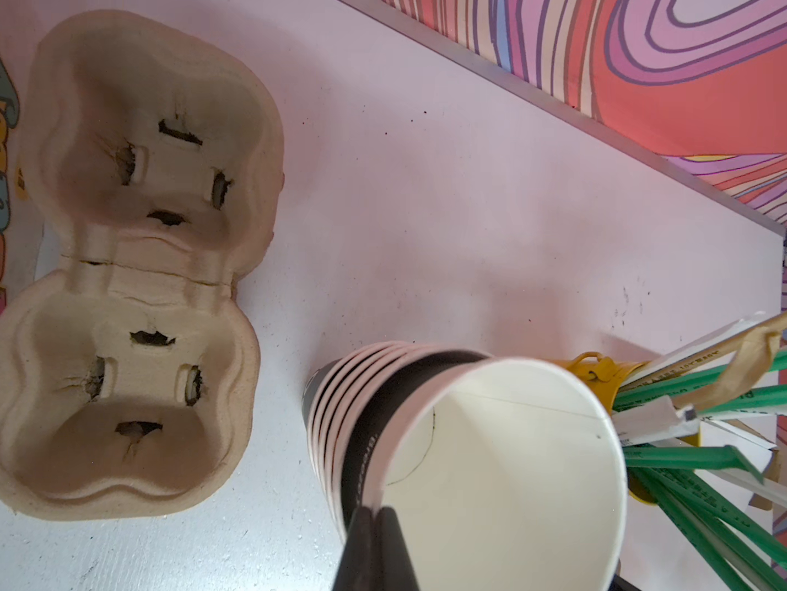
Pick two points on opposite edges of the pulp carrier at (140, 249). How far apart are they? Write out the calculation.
True size: about 21.3 cm
Edge pixels: (97, 519), (176, 31)
Apparent size = sqrt((176 - 97)^2 + (519 - 31)^2) = 494 px
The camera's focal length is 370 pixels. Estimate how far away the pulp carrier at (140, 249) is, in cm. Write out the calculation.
Distance = focal length * true size / apparent size = 370 * 21.3 / 494 = 16.0 cm
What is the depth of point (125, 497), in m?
0.168
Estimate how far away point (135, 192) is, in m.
0.205
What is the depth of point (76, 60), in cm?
16.2
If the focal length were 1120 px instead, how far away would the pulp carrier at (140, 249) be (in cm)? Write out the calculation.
Distance = focal length * true size / apparent size = 1120 * 21.3 / 494 = 48.3 cm
